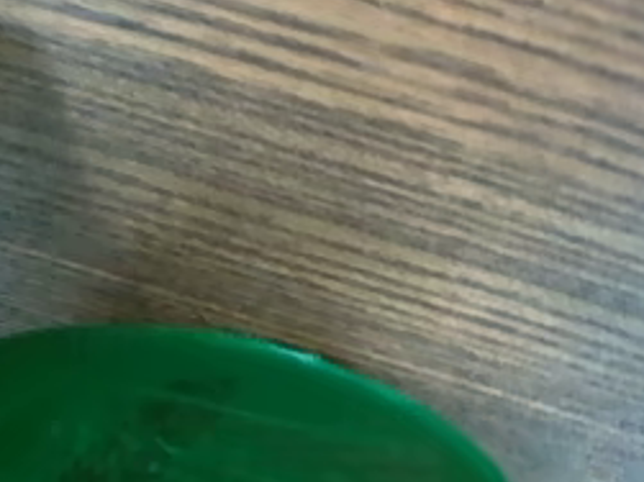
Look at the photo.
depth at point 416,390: 0.126 meters
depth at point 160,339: 0.114 meters
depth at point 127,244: 0.117 meters
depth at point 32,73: 0.111 meters
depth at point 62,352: 0.104 meters
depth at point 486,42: 0.115 meters
